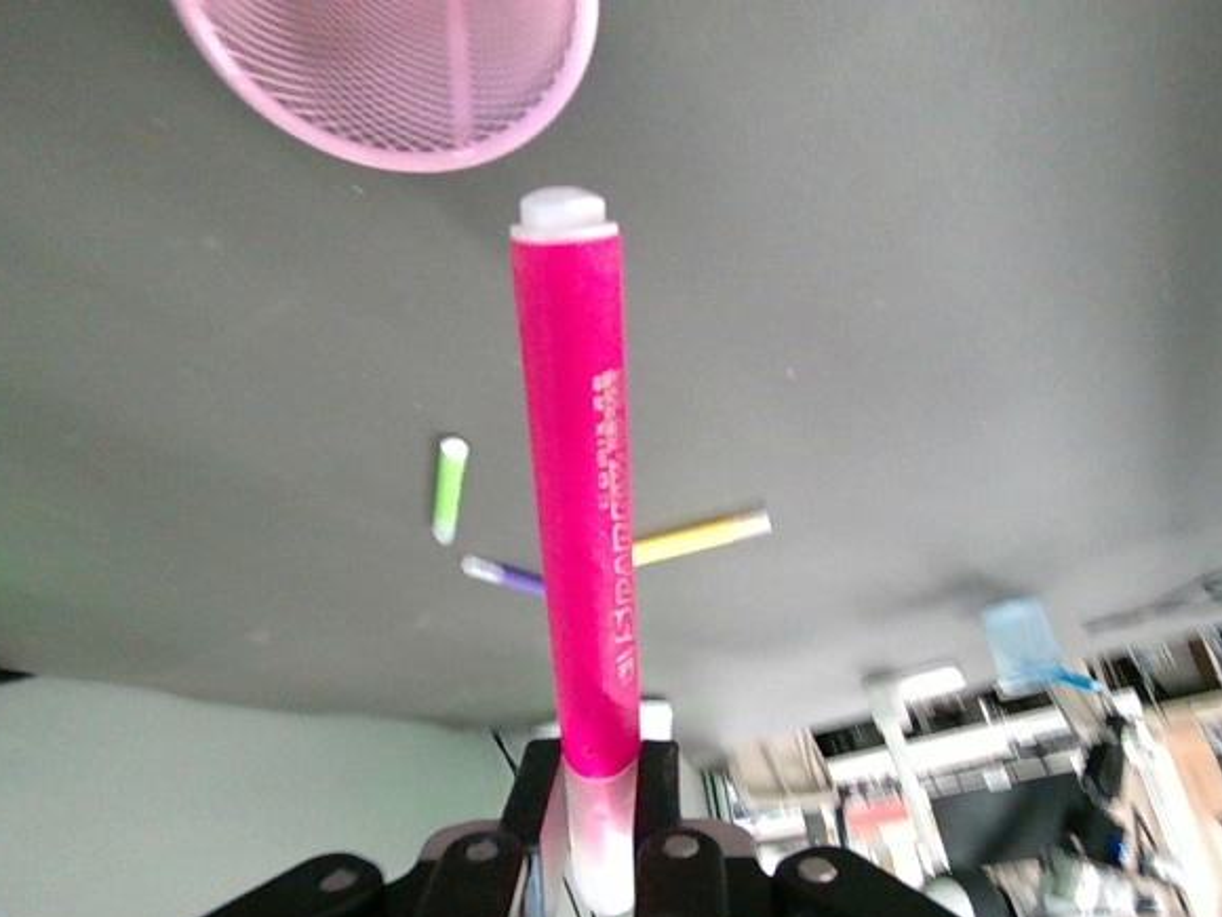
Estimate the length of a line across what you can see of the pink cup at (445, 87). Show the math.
Physical size: about 8.1 cm
Edge pixels: (230, 87), (578, 87)
Apparent size = 578 - 230 = 348 px
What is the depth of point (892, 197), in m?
0.38
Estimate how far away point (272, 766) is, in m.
0.97
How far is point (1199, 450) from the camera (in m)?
0.73
